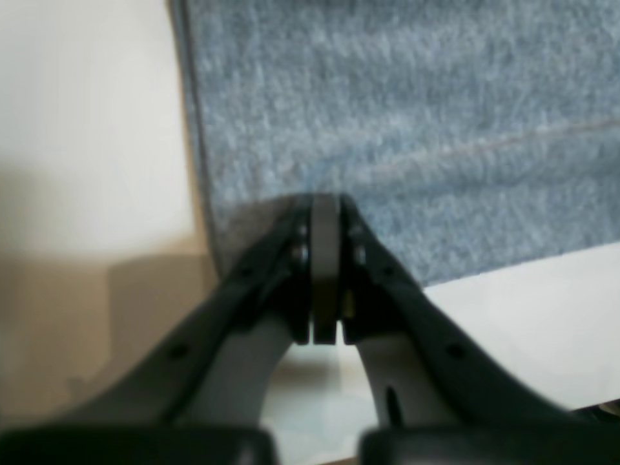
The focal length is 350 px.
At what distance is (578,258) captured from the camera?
0.12 metres

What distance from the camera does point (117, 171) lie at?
0.10 meters

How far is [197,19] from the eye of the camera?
0.10 meters

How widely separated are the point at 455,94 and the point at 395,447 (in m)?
0.11

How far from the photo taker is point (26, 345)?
0.12 metres

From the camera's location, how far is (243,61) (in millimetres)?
106

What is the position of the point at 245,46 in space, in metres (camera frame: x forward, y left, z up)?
(0.105, 0.019, 0.055)

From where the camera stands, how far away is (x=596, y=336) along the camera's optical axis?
126 millimetres

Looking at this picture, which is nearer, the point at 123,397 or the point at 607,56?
the point at 123,397

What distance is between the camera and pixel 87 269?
4.51 inches

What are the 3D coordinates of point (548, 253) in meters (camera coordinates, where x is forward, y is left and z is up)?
(0.121, -0.085, -0.007)

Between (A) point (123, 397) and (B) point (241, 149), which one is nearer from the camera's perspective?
(A) point (123, 397)

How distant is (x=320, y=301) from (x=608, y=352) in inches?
4.63

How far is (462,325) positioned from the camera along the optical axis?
0.419ft

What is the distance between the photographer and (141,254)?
0.369 ft

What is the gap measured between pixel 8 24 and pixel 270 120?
0.240ft

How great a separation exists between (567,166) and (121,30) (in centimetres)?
14.3

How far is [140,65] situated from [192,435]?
0.10m

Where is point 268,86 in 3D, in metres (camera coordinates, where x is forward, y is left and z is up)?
(0.109, 0.013, 0.045)
